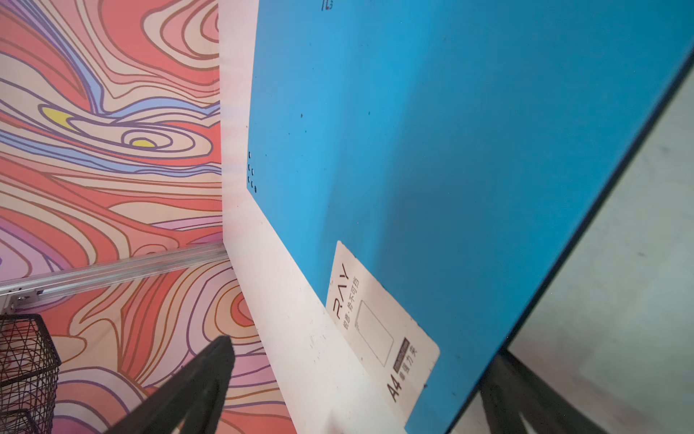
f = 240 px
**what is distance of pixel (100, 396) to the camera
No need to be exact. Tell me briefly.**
0.39 meters.

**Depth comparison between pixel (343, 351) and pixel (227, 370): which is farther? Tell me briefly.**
Pixel (343, 351) is the more distant one.

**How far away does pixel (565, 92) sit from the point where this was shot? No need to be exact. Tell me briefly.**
0.06 meters, roughly.

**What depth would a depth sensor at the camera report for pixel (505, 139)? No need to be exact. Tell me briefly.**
Maybe 0.08 meters.

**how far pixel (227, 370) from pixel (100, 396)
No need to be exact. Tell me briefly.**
approx 0.51 meters

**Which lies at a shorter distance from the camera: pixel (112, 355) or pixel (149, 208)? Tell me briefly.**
Going with pixel (112, 355).

